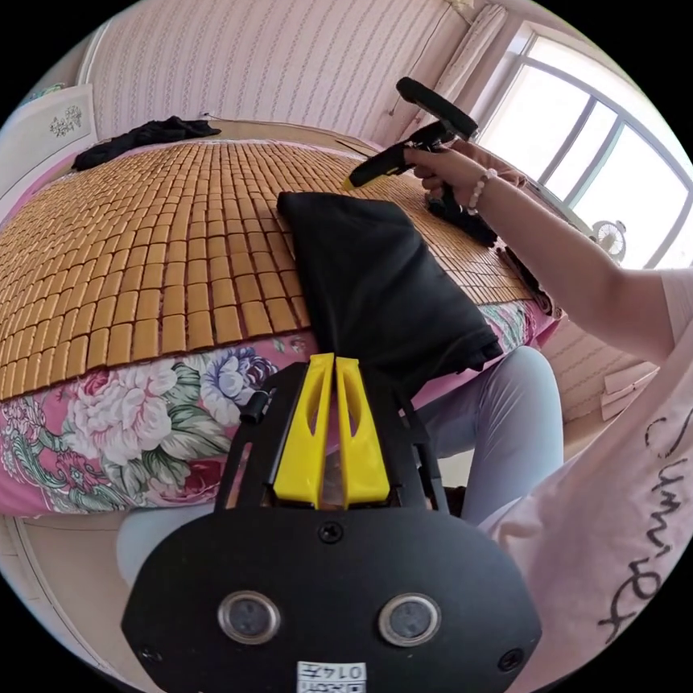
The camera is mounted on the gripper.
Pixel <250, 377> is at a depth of 7 in.
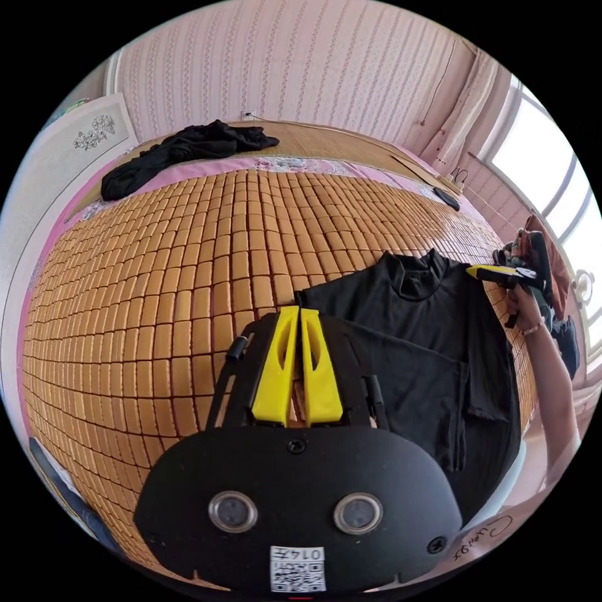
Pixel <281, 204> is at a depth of 12 in.
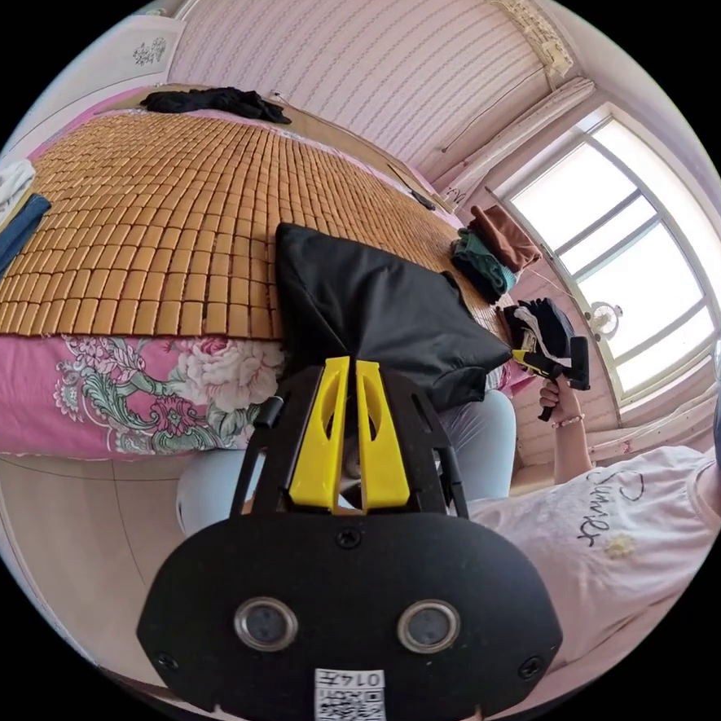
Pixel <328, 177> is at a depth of 22 in.
